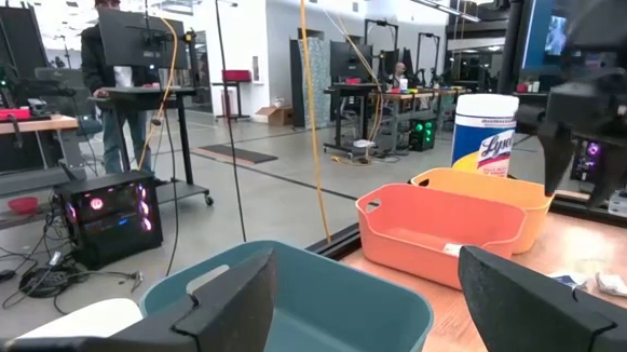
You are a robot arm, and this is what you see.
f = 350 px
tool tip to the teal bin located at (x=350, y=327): 233 millimetres.
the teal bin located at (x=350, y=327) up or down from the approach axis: Down.
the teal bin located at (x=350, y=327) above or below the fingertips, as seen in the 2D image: Below.
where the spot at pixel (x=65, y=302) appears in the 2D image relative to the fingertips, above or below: Below.
